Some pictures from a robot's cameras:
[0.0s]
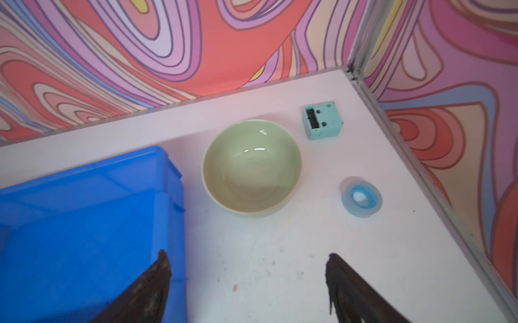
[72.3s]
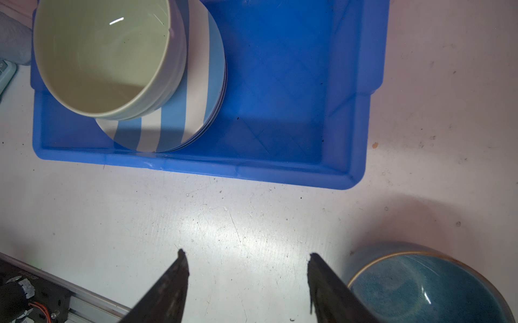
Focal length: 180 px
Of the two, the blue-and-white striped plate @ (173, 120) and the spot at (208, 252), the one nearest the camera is the blue-and-white striped plate @ (173, 120).
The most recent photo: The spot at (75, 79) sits 20 centimeters from the camera.
